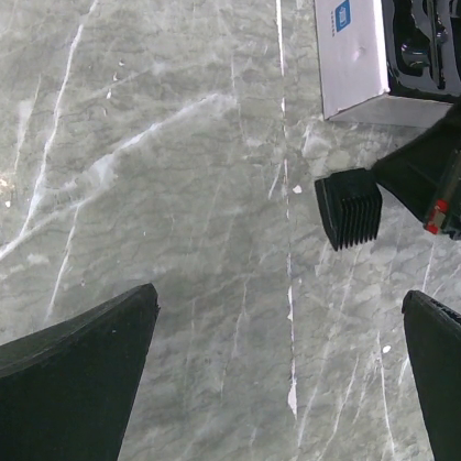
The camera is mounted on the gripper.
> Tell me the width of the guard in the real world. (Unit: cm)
4.6 cm
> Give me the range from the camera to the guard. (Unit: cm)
29.2 cm
